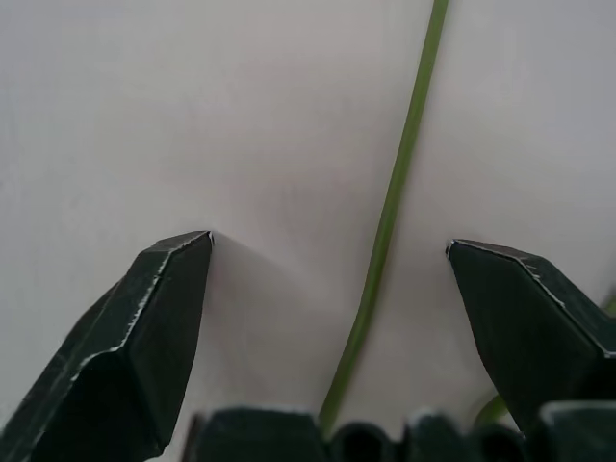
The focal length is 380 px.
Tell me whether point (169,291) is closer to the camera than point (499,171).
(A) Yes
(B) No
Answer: (A)
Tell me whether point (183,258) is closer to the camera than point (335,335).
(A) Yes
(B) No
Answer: (A)
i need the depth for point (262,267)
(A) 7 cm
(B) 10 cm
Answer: (B)
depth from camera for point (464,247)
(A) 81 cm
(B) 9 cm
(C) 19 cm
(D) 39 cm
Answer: (B)
